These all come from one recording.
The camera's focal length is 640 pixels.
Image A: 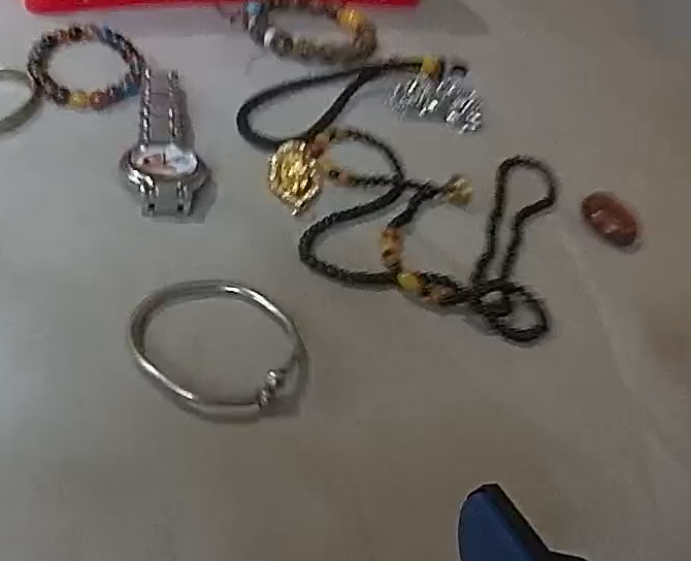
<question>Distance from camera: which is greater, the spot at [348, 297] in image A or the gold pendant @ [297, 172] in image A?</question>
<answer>the gold pendant @ [297, 172] in image A</answer>
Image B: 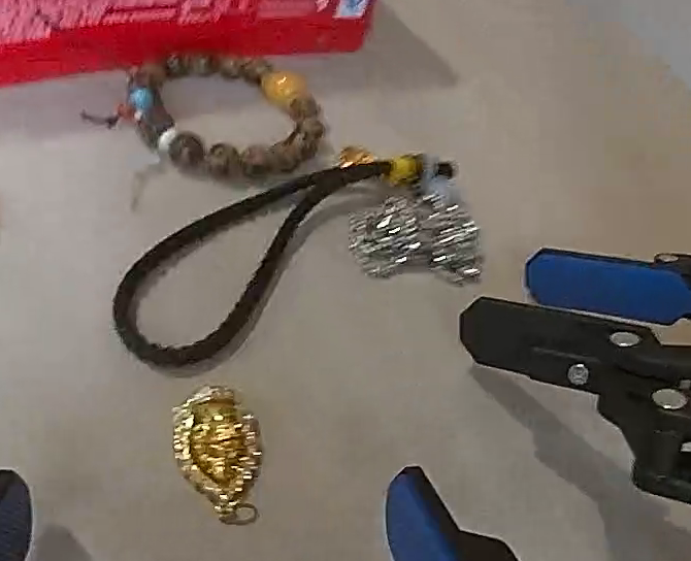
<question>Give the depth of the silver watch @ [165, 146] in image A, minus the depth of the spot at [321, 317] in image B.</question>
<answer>1.7 in</answer>
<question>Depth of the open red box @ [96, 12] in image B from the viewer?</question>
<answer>7.9 in</answer>
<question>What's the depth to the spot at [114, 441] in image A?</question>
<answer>5.8 in</answer>
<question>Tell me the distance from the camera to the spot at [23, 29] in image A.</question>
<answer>10.7 in</answer>
